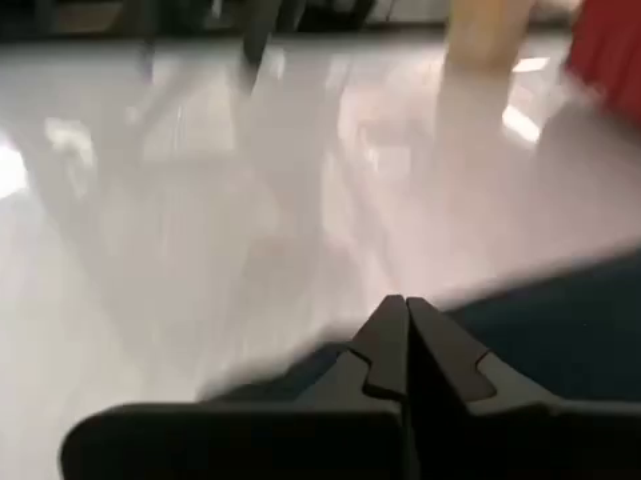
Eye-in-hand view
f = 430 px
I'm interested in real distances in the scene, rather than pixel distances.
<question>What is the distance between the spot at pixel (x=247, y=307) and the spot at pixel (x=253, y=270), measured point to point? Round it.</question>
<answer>~1 in</answer>
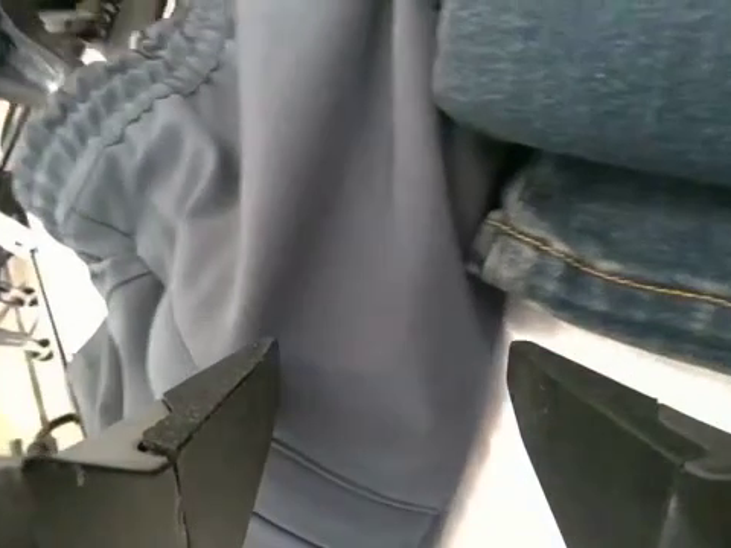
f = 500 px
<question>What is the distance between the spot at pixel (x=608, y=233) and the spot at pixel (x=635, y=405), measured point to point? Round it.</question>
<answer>~2 in</answer>
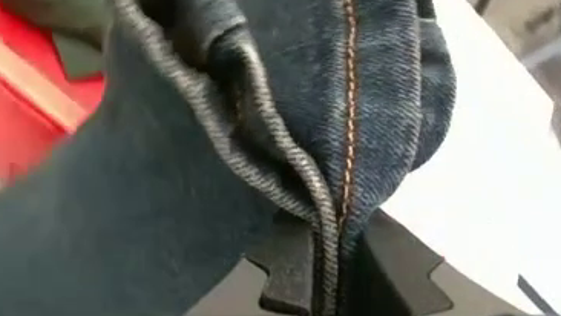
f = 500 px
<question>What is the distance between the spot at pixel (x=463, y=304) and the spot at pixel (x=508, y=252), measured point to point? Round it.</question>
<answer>~36 in</answer>
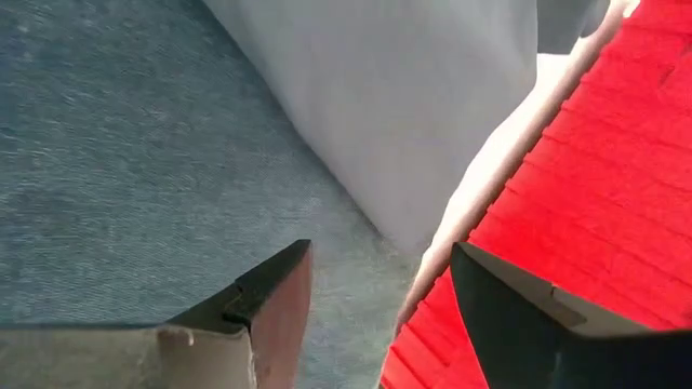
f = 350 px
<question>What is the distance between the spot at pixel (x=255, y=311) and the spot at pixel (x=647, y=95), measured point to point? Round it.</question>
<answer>~16 in</answer>
